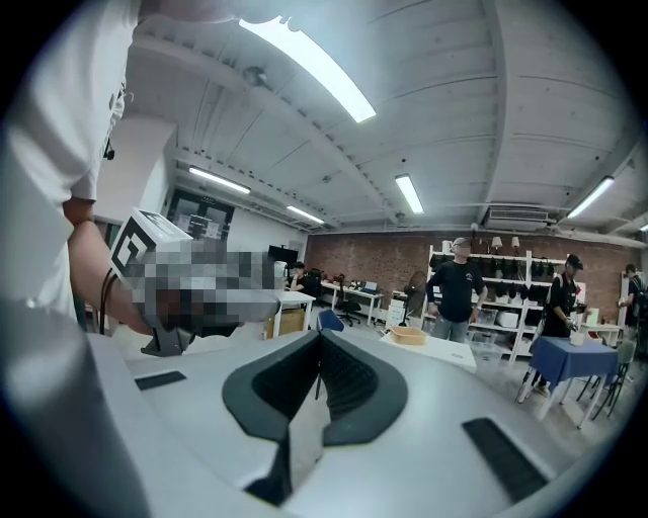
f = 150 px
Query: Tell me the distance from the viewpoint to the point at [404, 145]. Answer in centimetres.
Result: approx. 164 centimetres
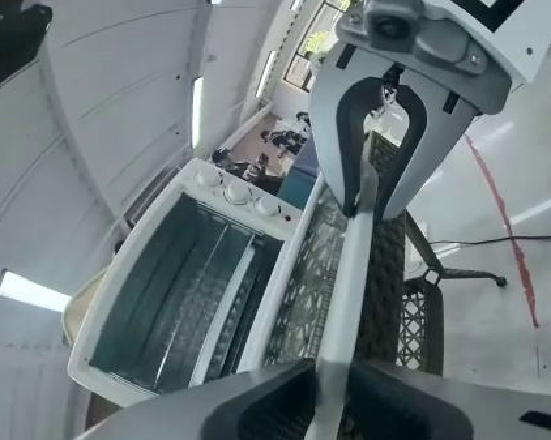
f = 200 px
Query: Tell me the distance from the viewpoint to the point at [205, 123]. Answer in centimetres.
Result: approx. 417 centimetres
